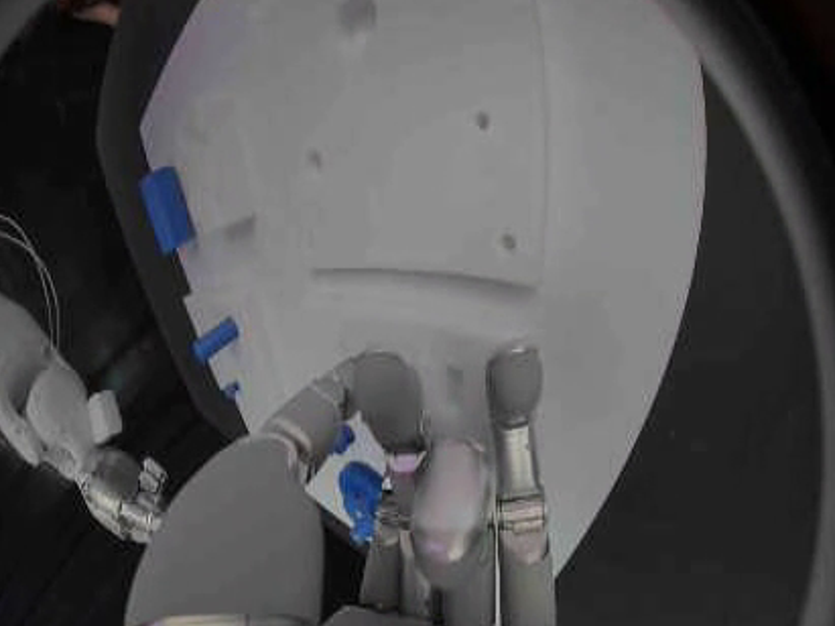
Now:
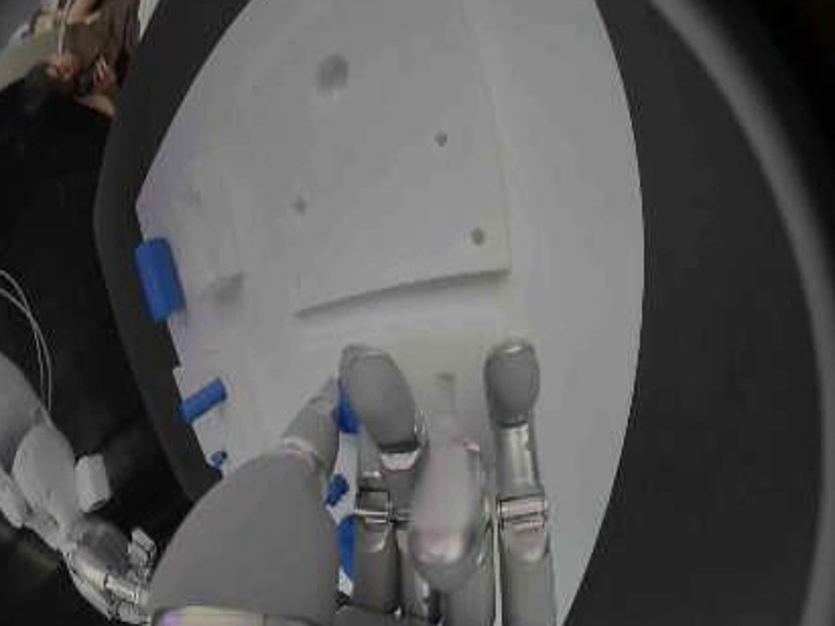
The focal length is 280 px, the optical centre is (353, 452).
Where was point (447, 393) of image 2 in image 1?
[458, 387]
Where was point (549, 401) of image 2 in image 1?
[557, 417]
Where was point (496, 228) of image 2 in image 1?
[531, 238]
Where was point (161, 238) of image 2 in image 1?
[169, 167]
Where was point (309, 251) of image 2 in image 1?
[327, 212]
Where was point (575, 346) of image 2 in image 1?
[593, 375]
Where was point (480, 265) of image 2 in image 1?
[510, 274]
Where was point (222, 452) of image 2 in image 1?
[235, 384]
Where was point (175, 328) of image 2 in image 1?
[185, 257]
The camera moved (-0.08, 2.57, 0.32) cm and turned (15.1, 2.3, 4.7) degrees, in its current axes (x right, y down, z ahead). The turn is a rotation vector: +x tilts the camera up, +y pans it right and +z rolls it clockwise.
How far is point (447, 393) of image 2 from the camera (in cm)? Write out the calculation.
Same point in image 1: (458, 387)
Lens distortion: too large to triangulate
Depth ≈ 11.7 cm
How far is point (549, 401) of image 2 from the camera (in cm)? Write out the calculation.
Same point in image 1: (557, 417)
Lens distortion: too large to triangulate
Depth ≈ 10.2 cm
